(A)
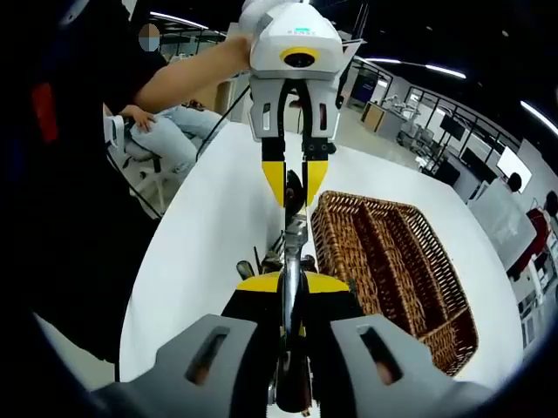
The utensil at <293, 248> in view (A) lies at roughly 14.7 cm from the camera.
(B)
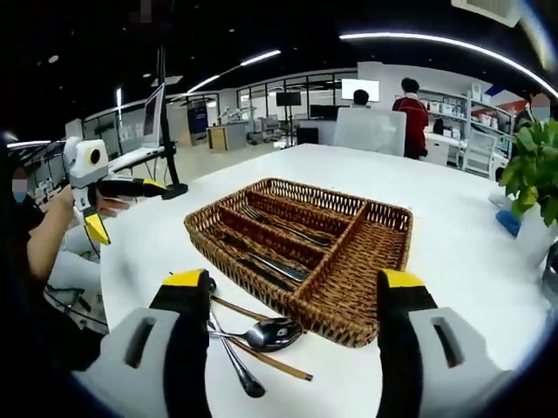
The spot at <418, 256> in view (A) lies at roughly 24.0 cm from the camera.
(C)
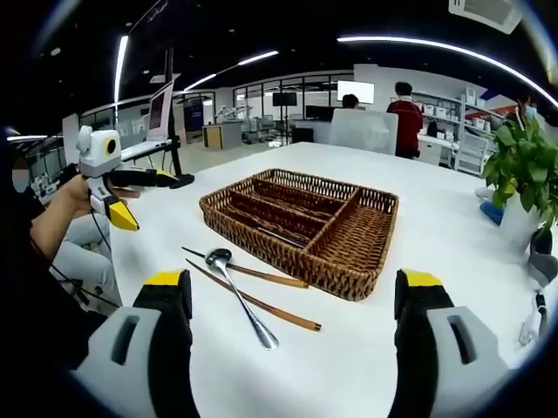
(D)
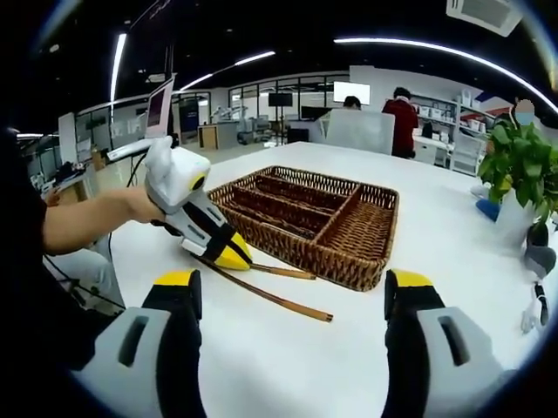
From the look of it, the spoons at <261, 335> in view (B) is 14.9 cm from the camera.
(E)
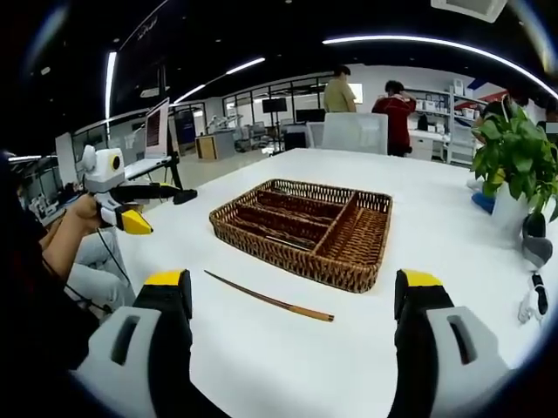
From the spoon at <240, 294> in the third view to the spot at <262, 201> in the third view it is 18.8 cm.
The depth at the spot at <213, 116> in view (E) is 546.3 cm.
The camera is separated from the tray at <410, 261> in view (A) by 25.4 cm.
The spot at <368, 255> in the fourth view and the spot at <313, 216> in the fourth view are 11.4 cm apart.
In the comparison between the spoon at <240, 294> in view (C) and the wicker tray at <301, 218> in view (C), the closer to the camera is the spoon.
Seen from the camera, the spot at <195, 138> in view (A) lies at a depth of 94.6 cm.
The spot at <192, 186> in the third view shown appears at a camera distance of 57.2 cm.
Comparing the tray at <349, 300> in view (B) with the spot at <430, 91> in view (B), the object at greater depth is the spot at <430, 91> in view (B).
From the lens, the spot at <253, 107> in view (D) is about 534.6 cm away.
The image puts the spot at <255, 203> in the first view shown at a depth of 30.5 cm.
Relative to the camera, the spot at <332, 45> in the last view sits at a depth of 312.7 cm.
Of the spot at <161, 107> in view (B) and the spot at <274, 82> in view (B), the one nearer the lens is the spot at <161, 107> in view (B).
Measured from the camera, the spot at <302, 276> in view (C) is 23.6 cm away.
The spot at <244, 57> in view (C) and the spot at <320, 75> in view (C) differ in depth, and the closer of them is the spot at <244, 57> in view (C).
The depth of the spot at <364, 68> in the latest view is 382.3 cm.
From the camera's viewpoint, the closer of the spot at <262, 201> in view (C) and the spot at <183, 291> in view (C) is the spot at <183, 291> in view (C).
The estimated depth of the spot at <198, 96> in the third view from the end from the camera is 504.1 cm.
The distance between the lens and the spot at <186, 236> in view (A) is 21.8 cm.
